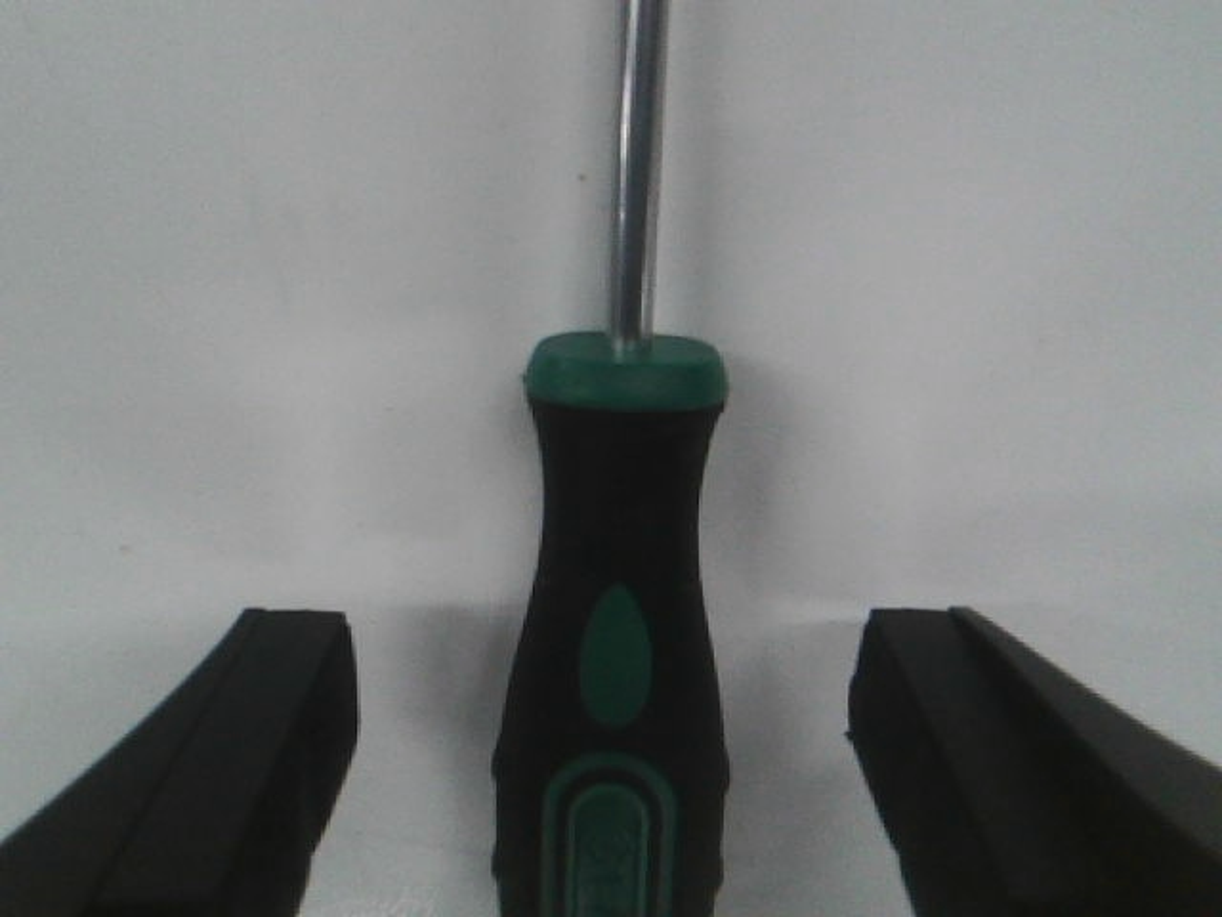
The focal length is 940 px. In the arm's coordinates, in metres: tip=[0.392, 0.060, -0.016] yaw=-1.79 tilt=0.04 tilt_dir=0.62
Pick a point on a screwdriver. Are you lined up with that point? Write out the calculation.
Screwdriver: at (608, 763)
Going straight down, the gripper lands at: (611, 665)
Gap right in the image ~ 0.000 m
Gap up in the image ~ -0.010 m
Image right, in the arm's axes = (cos(yaw), sin(yaw)) = (cos(-1.79), sin(-1.79)) = (-0.217, -0.976)
Image up, in the arm's axes = (-sin(yaw), cos(yaw)) = (0.976, -0.217)
Move = gap right * image right + gap up * image up = 0.000 * (-0.217, -0.976) + (-0.010) * (0.976, -0.217) = (-0.010, 0.002) m
Target = tip + move = (0.392, 0.060) + (-0.010, 0.002) = (0.382, 0.062) m
Distance to move = sqrt((-0.010)**2 + 0.002**2) = 0.010 m
Lined up (within 0.02 m)? 0.010 < 0.02, so yes
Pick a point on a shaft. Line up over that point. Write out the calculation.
Shaft: at (642, 75)
Going straight down, the gripper lands at: (611, 665)
Gap right in the image ~ 0.002 m
Gap up in the image ~ 0.071 m
Image right, in the arm's axes = (cos(yaw), sin(yaw)) = (cos(-1.79), sin(-1.79)) = (-0.217, -0.976)
Image up, in the arm's axes = (-sin(yaw), cos(yaw)) = (0.976, -0.217)
Move = gap right * image right + gap up * image up = 0.002 * (-0.217, -0.976) + 0.071 * (0.976, -0.217) = (0.069, -0.017) m
Target = tip + move = (0.392, 0.060) + (0.069, -0.017) = (0.461, 0.043) m
Distance to move = sqrt(0.069**2 + (-0.017)**2) = 0.071 m
Lined up before the move (within 0.02 m)? 0.071 >= 0.02, so no
